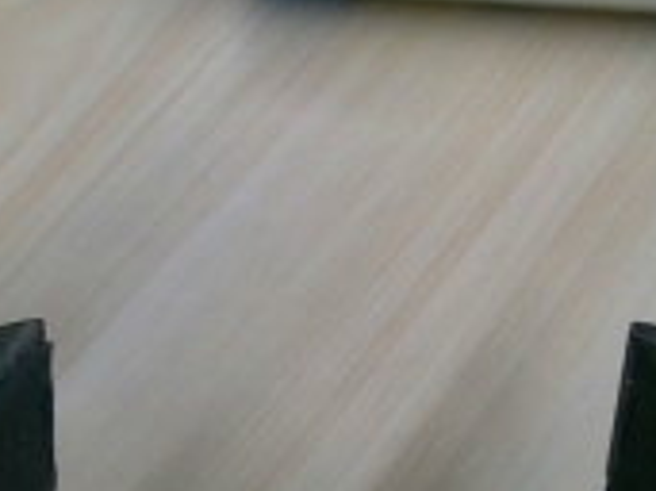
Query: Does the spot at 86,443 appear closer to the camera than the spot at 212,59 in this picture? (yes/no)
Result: Yes.
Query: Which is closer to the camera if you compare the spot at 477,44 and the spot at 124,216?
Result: spot at 124,216
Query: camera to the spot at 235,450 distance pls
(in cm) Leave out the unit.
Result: 12.9
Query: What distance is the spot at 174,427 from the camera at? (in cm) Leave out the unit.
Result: 13.0
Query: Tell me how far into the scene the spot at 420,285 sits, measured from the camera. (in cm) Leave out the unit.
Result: 14.6
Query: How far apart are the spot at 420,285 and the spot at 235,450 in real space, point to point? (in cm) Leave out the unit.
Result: 4.3
